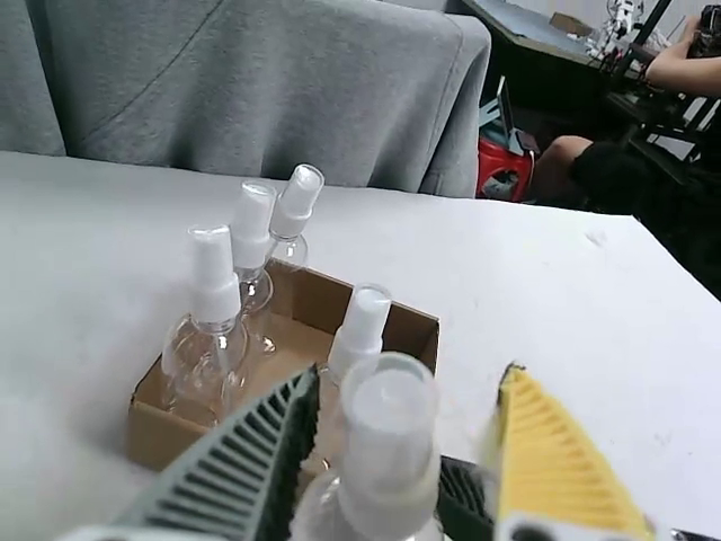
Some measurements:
* **depth of point (290,395):** 11.0 cm.
* **nearest to cam (point (275,150)|point (506,339)):** Point (506,339).
* **range to point (21,229):** 39.5 cm.
* **closer to viewer point (338,104) vs point (674,467):** Point (674,467).
* **point (17,283) camera range:** 35.6 cm.
